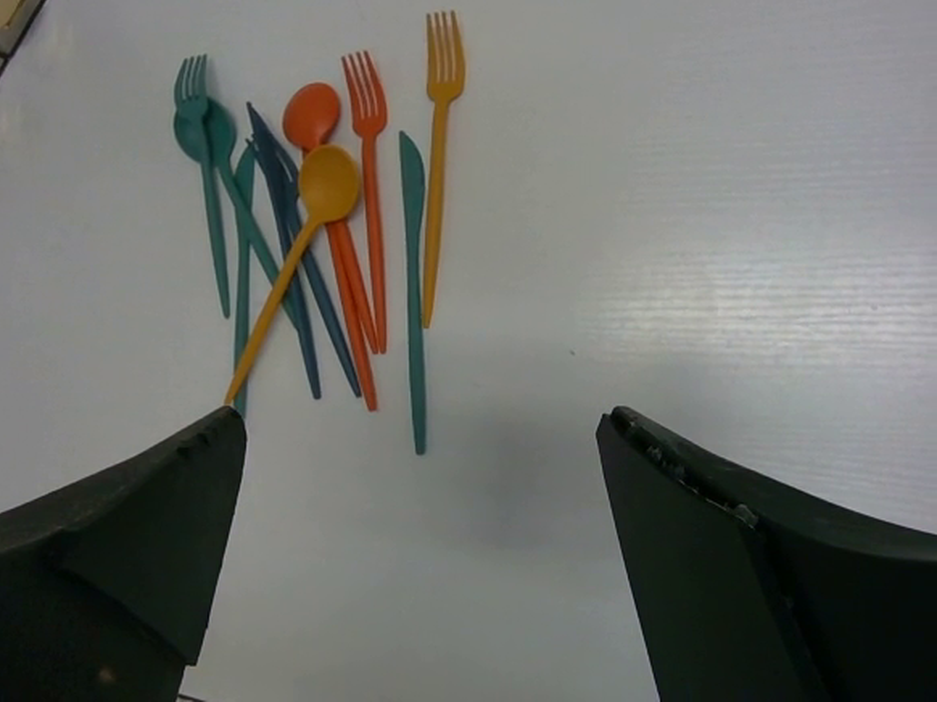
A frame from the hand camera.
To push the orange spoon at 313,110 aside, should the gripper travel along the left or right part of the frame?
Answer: Left
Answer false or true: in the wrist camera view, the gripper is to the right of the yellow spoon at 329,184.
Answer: True
